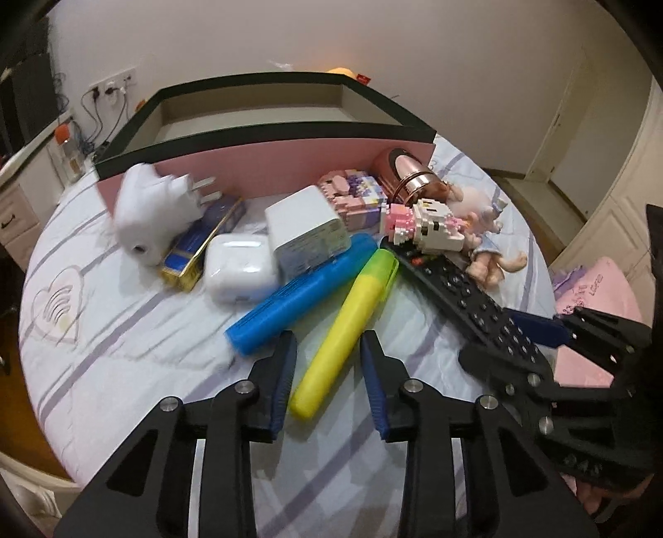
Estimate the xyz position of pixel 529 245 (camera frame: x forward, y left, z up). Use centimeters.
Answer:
(20.2, -21.2, 2.8)

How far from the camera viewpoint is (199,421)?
6.4cm

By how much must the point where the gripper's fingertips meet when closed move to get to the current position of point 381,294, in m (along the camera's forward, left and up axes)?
(0.000, -0.029, 0.024)

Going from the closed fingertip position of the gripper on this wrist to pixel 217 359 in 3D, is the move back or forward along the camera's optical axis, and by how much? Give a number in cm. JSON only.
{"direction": "back", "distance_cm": 1.9}

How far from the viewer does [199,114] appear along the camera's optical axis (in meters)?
0.282

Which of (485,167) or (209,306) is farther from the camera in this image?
(485,167)

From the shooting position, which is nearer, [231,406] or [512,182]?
[231,406]

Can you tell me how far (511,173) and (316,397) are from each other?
2.975m

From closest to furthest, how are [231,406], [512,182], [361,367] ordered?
[231,406] → [361,367] → [512,182]

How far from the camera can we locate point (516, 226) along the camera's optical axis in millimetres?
218

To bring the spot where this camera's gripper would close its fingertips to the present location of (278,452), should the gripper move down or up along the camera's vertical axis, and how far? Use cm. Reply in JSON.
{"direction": "down", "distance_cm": 4.4}

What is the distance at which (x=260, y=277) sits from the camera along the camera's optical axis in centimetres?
13.0

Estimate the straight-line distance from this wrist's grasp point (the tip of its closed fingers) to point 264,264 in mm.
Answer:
50

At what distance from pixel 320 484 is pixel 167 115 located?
427 mm

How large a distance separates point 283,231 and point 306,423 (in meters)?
0.101

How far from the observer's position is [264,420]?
6.7 cm

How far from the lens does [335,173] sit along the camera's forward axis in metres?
0.186

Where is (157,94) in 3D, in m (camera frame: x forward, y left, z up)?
(0.224, 0.226, 0.239)

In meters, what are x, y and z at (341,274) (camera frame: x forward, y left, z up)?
(0.135, -0.009, -0.001)

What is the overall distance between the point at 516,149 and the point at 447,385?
2759mm

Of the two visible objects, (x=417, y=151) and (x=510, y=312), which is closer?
(x=510, y=312)

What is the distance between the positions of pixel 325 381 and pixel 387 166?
163 mm

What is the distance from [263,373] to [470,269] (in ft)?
0.461

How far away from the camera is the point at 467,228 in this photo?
149 mm

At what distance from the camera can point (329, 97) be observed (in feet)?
1.083

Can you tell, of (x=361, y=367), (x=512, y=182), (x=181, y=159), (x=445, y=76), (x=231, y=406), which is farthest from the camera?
(x=512, y=182)

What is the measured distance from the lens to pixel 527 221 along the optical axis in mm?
1615
